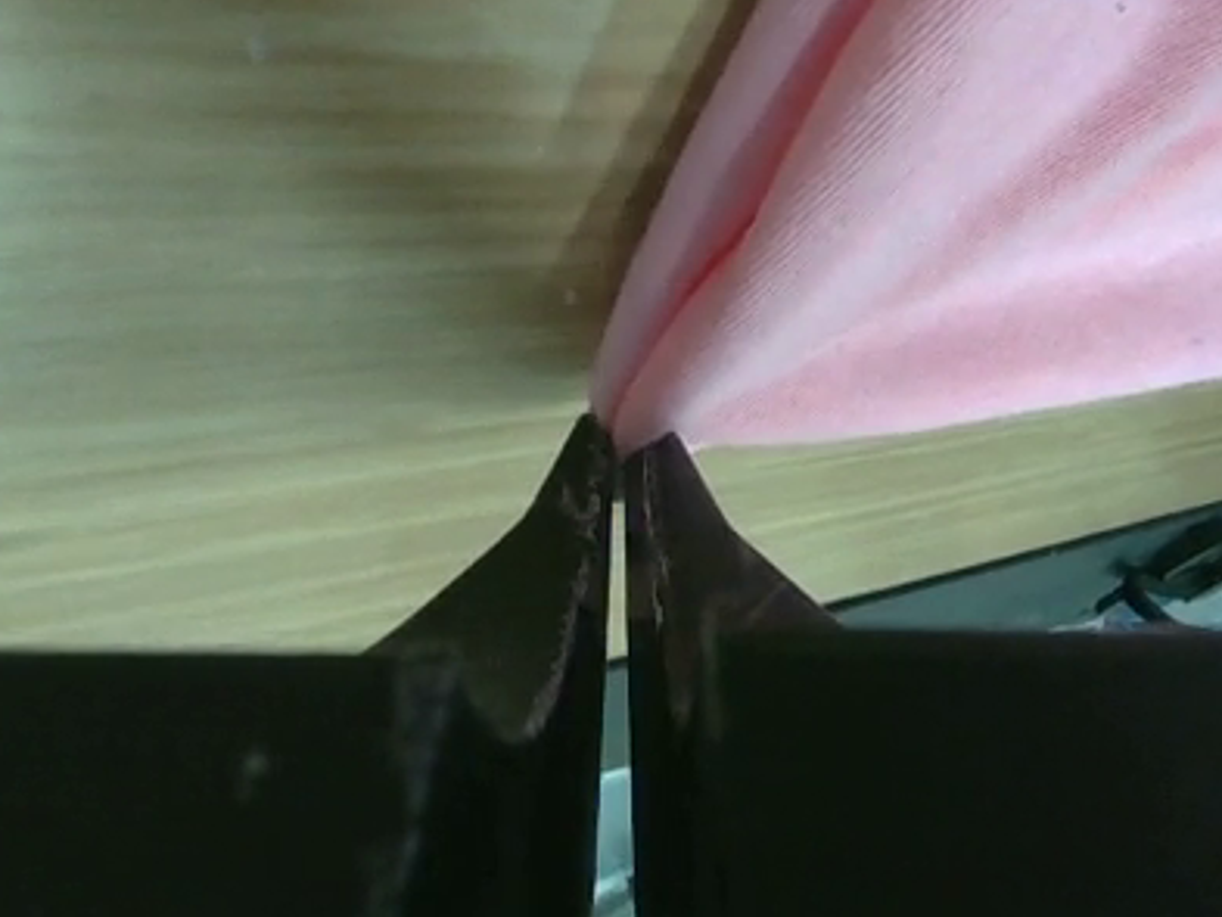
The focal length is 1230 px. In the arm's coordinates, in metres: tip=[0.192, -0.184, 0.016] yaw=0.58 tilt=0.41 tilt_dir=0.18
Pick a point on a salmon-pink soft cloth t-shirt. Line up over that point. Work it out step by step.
Salmon-pink soft cloth t-shirt: pixel (1192, 41)
Where the gripper would land: (599, 379)
Offset right in the image ≈ 0.059 m
Offset up in the image ≈ 0.048 m
Image right, in the arm's axes = (cos(yaw), sin(yaw)) = (cos(0.58), sin(0.58)) = (0.836, 0.548)
Image up, in the arm's axes = (-sin(yaw), cos(yaw)) = (-0.548, 0.836)
Move = offset right · image right + offset up · image up = 0.059 · (0.836, 0.548) + 0.048 · (-0.548, 0.836) = (0.023, 0.072) m
New position = tip + move = (0.192, -0.184) + (0.023, 0.072) = (0.215, -0.112) m
Length of the move = √(0.023² + 0.072²) = 0.076 m
Lined up to begin with (within 0.02 m)? 0.076 ≥ 0.02, so no
